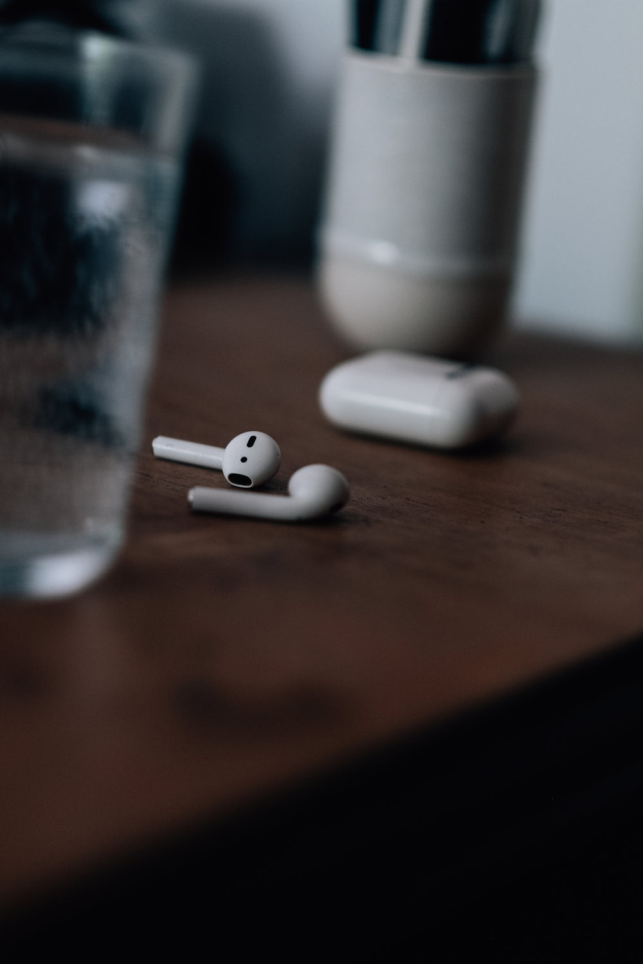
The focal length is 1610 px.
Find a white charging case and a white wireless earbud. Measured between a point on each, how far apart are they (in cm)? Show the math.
White charging case: pixel (417, 399), depth ≈ 44.9 cm
White wireless earbud: pixel (289, 507), depth ≈ 37.6 cm
Offset in the image plane ≈ 4.5 cm
Depth offset = 44.9 − 37.6 = 7.3 cm
Distance = √(offset in the image plane² + depth offset²) = √(4.5² + 7.3²) = 8.6 cm
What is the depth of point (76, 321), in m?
0.33
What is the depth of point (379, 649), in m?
0.32
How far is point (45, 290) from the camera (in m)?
0.32
